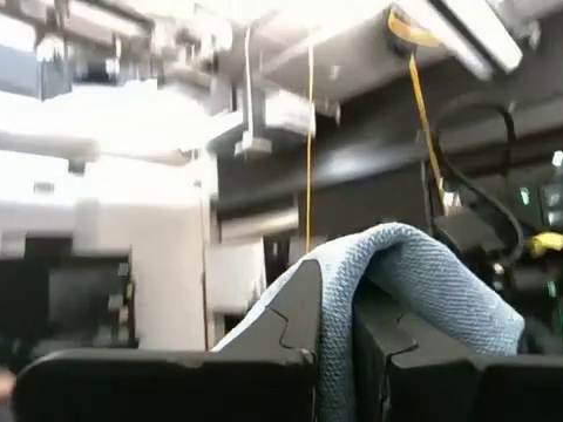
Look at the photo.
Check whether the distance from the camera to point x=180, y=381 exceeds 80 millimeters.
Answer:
No
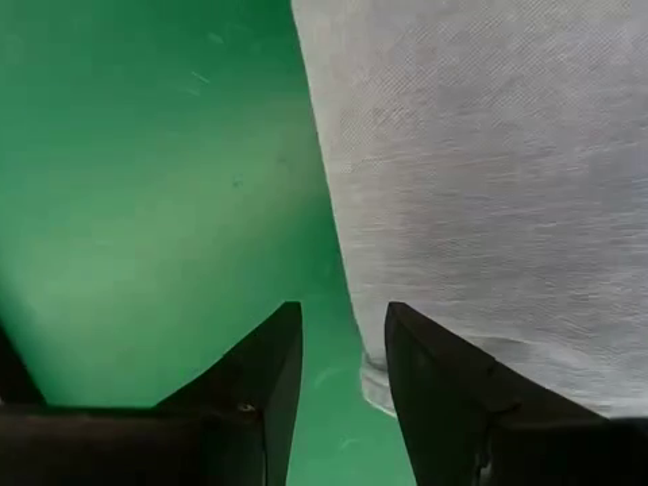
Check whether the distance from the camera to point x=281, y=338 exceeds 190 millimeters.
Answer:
No
